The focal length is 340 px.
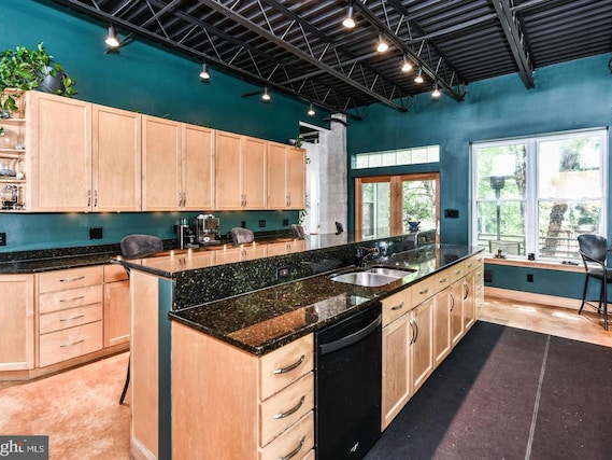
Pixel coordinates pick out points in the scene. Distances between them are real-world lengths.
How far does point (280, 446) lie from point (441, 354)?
6.54ft

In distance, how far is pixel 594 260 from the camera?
4.15 metres

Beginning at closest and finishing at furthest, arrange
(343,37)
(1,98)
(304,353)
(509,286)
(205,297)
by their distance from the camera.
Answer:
1. (304,353)
2. (205,297)
3. (1,98)
4. (343,37)
5. (509,286)

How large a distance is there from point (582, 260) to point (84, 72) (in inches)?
270

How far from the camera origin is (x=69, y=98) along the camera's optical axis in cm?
332

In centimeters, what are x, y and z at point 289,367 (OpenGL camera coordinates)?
(-6, -55, -135)

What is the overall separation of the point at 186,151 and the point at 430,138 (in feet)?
14.4

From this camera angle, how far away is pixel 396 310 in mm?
2102

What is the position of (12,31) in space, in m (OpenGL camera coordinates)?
(-2.81, 1.90, -3.32)

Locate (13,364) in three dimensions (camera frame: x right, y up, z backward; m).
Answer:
(-2.44, -1.12, -2.90)

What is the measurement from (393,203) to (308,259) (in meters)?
4.85

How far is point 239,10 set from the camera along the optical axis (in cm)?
376

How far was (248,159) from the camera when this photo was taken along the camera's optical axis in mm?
5028

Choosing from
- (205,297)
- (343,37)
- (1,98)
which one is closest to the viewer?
(205,297)

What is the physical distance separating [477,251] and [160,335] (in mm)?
3444

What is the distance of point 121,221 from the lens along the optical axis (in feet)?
13.3

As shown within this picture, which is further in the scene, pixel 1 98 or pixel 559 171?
pixel 559 171

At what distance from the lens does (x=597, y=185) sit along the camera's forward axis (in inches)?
185

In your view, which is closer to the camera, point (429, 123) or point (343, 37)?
point (343, 37)

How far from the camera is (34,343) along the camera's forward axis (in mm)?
2925

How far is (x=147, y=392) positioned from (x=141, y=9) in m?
3.86

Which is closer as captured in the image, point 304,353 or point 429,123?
point 304,353

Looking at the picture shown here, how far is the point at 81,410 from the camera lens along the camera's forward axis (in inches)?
97.6
